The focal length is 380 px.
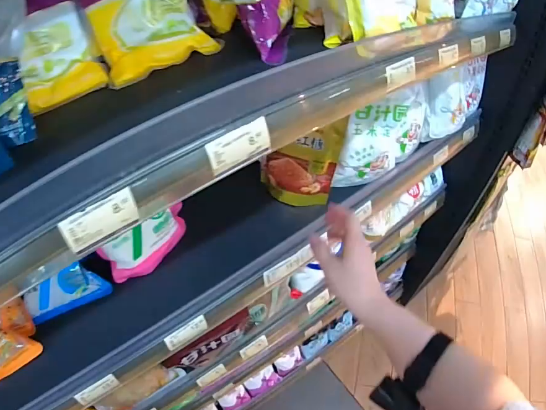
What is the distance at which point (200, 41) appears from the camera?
40.7 centimetres

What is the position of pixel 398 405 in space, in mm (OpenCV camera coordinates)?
(151, 216, 371)

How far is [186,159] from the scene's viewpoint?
322 mm

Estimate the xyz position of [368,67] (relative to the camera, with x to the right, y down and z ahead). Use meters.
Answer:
(0.115, -0.164, 0.422)

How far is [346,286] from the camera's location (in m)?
0.42

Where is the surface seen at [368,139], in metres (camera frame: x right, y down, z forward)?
(0.153, -0.106, 0.594)

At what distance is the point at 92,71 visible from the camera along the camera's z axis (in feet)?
1.26

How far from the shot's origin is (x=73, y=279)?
0.48 m

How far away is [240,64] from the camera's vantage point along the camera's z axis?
0.46m

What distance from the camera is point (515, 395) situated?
282 millimetres

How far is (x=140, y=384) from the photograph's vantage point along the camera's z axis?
2.070 ft

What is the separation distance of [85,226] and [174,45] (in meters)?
0.23

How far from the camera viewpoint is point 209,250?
1.947 ft
